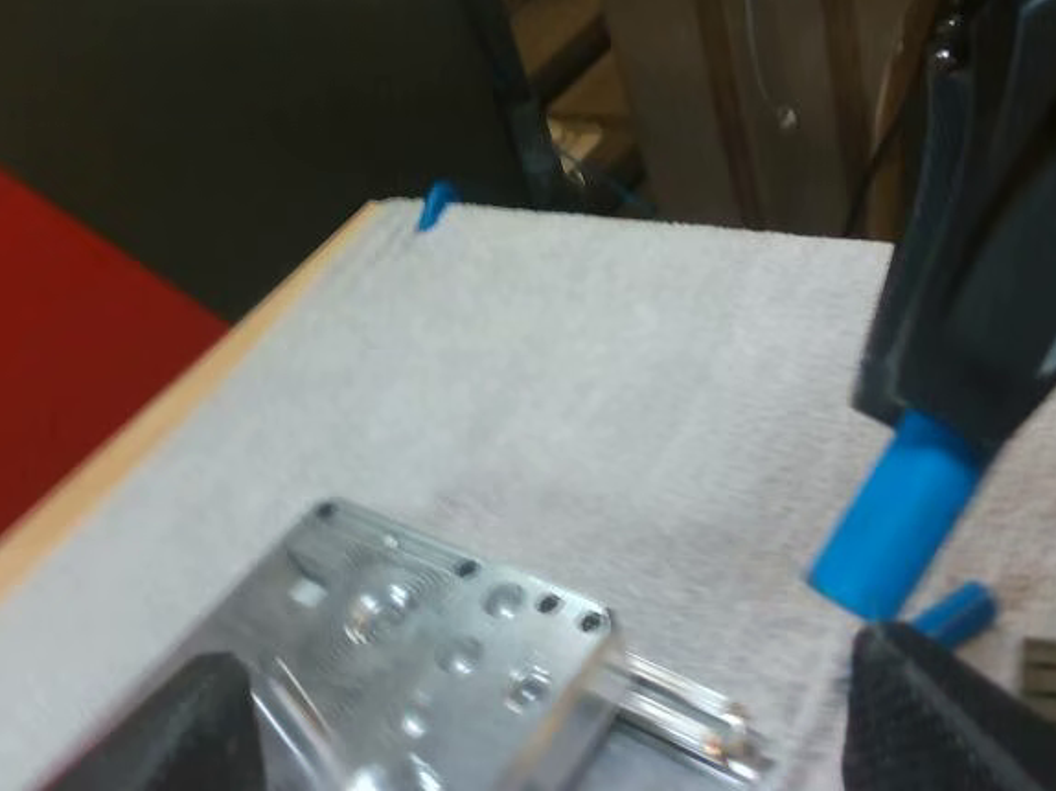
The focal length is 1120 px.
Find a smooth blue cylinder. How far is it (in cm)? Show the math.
Location: (904, 514)
Opposite edges: (846, 608), (953, 430)
Size in the image = sqrt((953 - 846)^2 + (608 - 430)^2) = 208 px
Physical size ≈ 3.8 cm
Distance from the camera = focal length * physical size / size in the image = 1120 * 3.8 / 208 = 20.5 cm
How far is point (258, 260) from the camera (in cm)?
118.3
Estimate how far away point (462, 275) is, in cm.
78.8
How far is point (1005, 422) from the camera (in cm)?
19.5
